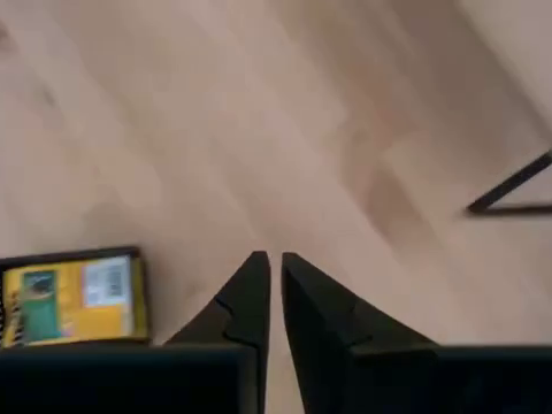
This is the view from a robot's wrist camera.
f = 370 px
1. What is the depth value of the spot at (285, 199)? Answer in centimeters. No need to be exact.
Roughly 37 cm from the viewpoint.
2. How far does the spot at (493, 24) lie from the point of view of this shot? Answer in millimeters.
382 mm or so.
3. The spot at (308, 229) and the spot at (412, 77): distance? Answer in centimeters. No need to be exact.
~18 cm
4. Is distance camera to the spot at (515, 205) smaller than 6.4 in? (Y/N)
N.
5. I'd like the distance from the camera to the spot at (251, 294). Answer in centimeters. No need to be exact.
8 cm or so.
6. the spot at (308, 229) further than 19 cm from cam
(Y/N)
Y.
